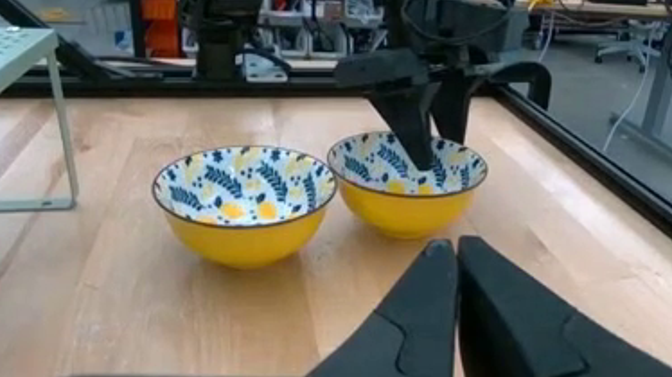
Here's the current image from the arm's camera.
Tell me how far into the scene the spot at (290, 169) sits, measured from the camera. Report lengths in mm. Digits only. 457
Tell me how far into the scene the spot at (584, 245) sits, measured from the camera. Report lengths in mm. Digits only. 445
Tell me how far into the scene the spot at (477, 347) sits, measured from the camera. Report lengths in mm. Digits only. 84
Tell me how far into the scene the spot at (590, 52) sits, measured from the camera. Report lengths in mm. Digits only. 4892
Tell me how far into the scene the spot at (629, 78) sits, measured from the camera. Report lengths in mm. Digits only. 4228
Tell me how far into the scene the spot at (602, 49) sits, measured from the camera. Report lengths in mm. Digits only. 4505
